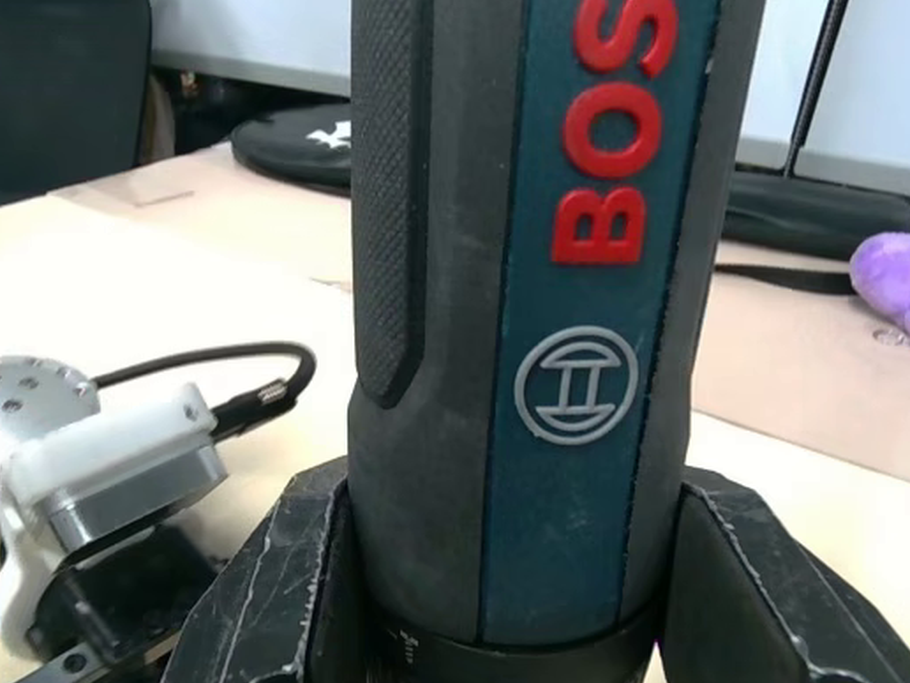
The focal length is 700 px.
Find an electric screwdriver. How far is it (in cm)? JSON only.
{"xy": [545, 124], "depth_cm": 5.7}
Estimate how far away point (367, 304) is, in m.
0.066
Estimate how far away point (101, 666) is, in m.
0.173
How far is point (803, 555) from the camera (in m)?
0.068
